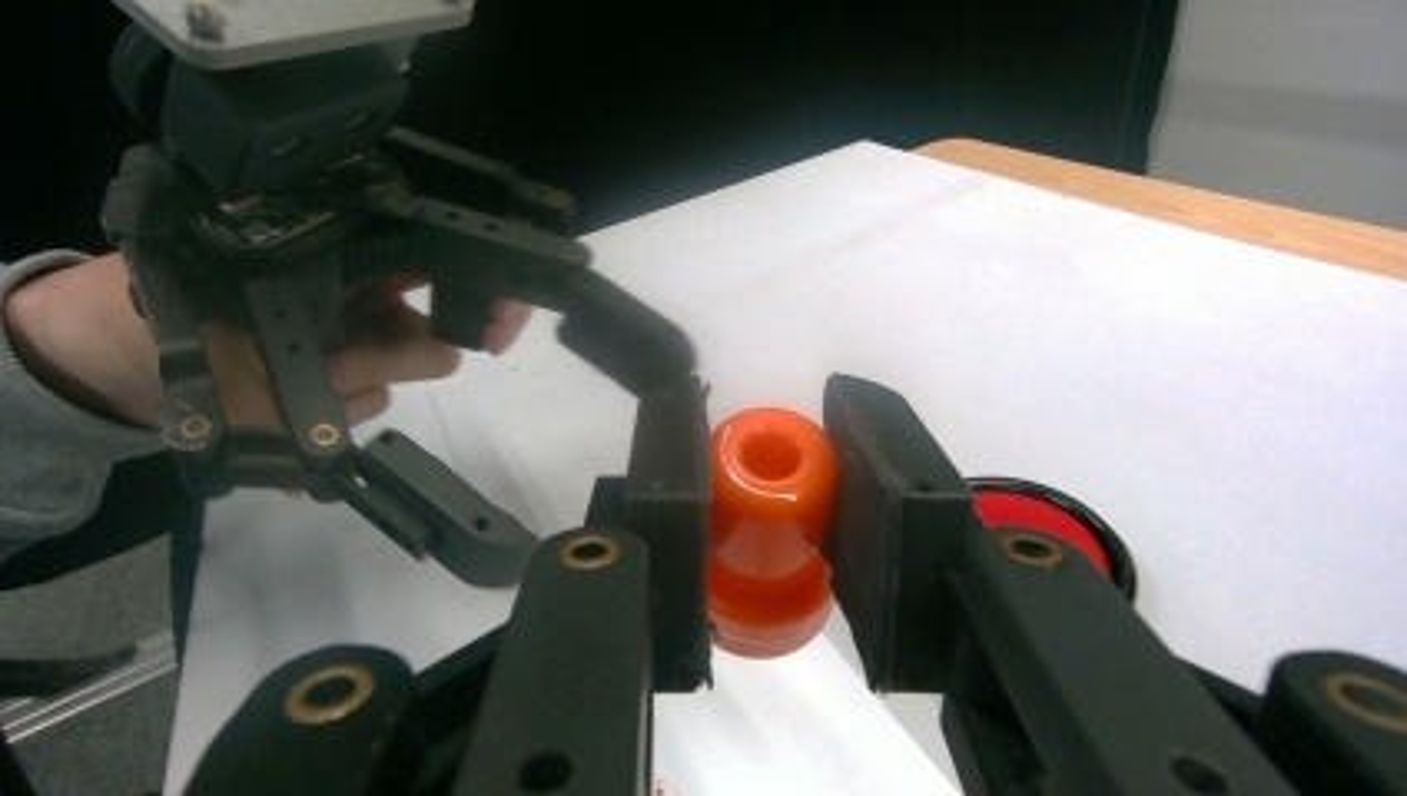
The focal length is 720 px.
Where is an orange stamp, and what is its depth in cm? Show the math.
Position in the image: (768, 512)
Opposite edges: (770, 655), (776, 409)
Size in pixels = √((776 − 770)² + (655 − 409)²) = 246 px
Physical size ≈ 3.3 cm
Depth = focal length × physical size / size in pixels = 720 × 3.3 / 246 = 9.7 cm
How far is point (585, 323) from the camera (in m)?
0.19
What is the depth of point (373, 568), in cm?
26.9
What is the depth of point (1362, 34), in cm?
123.1
